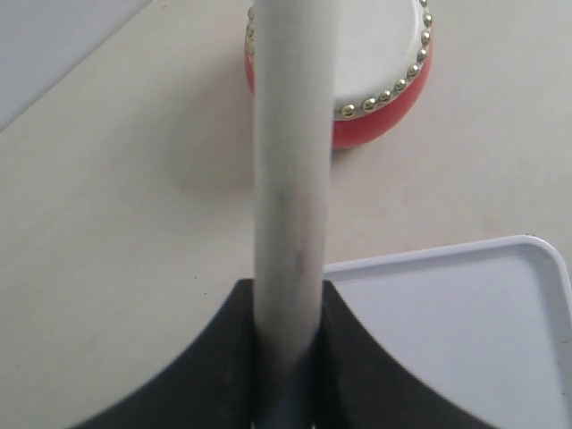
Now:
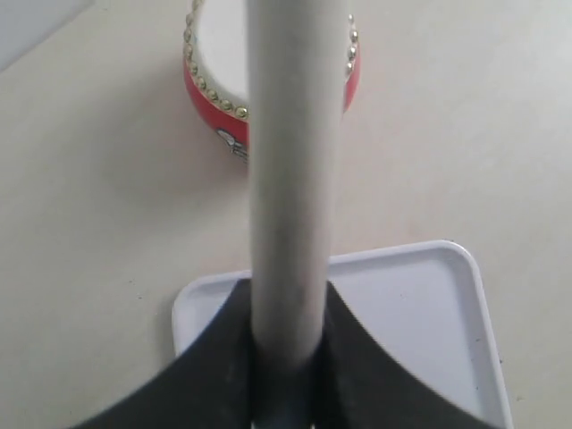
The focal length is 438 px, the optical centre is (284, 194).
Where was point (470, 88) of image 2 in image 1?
[553, 67]
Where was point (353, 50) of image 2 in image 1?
[427, 35]
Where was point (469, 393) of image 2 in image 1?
[554, 399]
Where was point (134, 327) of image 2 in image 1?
[201, 323]
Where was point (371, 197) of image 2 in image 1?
[442, 190]
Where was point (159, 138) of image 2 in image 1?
[219, 133]
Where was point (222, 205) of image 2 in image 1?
hidden
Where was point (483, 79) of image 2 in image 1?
[568, 57]
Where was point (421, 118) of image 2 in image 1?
[497, 102]
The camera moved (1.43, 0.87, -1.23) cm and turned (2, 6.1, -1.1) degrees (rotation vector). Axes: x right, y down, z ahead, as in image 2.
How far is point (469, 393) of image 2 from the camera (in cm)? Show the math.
In image 1: (554, 399)
Lens distortion: small
Corrected for the turn = (554, 399) rotated by (-2, -6.1, 1.1) degrees = (493, 410)
Disparity in x = 493 - 469 = 24 px
Pixels from centre = 493 - 284 = 209 px
Depth = (focal length · move right - pixels from centre · move ahead) / disparity = (438 · 1.43 - 209 · (-1.23)) / 24 = (626.34 - (-257.07)) / 24 = 883.41 / 24 = 36.8 cm
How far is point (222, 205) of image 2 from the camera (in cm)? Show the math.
In image 1: hidden, so can't triangulate
Depth by eye ≈ 39.4 cm
